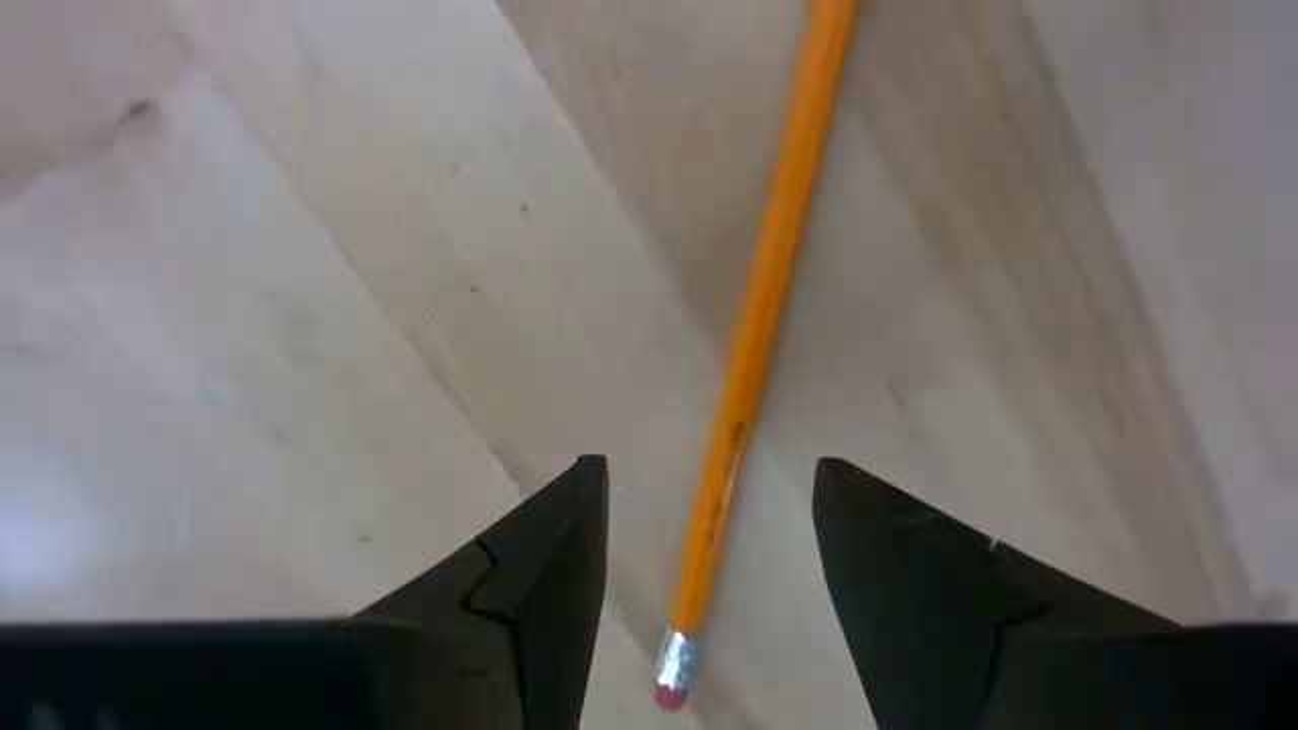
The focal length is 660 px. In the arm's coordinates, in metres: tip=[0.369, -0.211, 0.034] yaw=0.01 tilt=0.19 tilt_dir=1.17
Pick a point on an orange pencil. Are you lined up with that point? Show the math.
Orange pencil: at (767, 333)
Spot straight below the gripper: (701, 454)
Error right in the picture ≈ 0.011 m
Error up in the picture ≈ 0.023 m
Picture right, in the arm's axes = (cos(yaw), sin(yaw)) = (cos(0.01), sin(0.01)) = (1.000, 0.010)
Picture up, in the arm's axes = (-sin(yaw), cos(yaw)) = (-0.010, 1.000)
Move = error right × picture right + error up × picture up = 0.011 × (1.000, 0.010) + 0.023 × (-0.010, 1.000) = (0.011, 0.023) m
Target = tip + move = (0.369, -0.211) + (0.011, 0.023) = (0.380, -0.188) m
Distance to move = √(0.011² + 0.023²) = 0.025 m
Lined up (within 0.02 m)? 0.025 ≥ 0.02, so no
